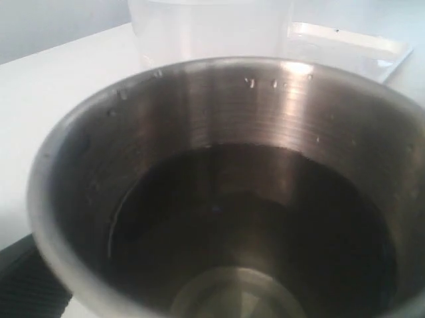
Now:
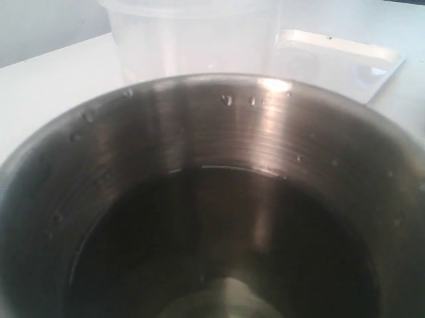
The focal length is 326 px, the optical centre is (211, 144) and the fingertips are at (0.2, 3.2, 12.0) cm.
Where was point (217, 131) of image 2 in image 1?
[239, 113]
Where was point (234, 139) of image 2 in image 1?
[255, 121]
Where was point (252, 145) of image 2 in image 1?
[272, 127]
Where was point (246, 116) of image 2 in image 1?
[268, 99]
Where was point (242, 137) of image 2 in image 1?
[262, 119]
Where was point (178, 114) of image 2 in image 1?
[206, 95]
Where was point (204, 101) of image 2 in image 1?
[229, 83]
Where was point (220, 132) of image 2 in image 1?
[242, 113]
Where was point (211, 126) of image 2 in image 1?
[234, 107]
